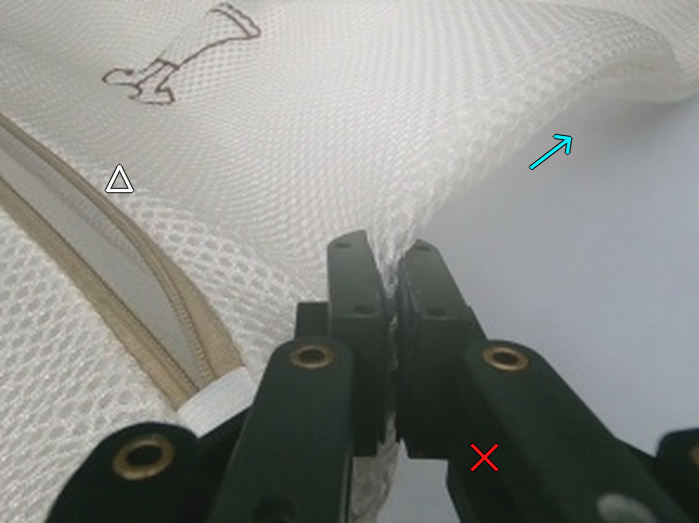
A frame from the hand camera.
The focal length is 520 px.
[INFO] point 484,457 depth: 2.6 in
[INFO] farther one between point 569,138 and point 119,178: point 569,138
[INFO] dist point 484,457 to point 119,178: 5.0 in
